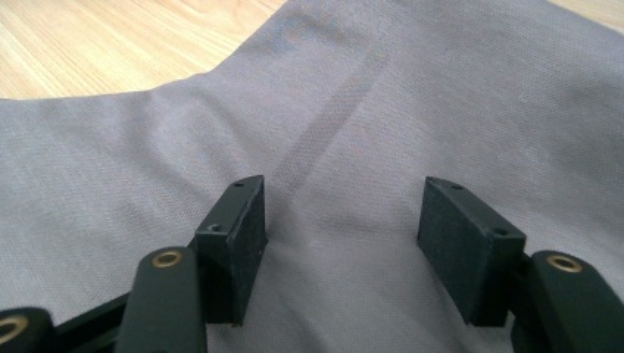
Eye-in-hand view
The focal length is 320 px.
The cloth at (411, 94) appears at a camera distance of 151 millimetres.
The surface at (102, 264) appears at a camera distance of 119 millimetres.
The surface at (122, 272) appears at a camera distance of 107 millimetres.
The surface at (237, 308) appears at a camera distance of 73 millimetres.
The surface at (493, 312) appears at a camera distance of 72 millimetres.
The surface at (246, 233) appears at a camera distance of 79 millimetres.
The surface at (383, 290) lies at roughly 98 millimetres from the camera.
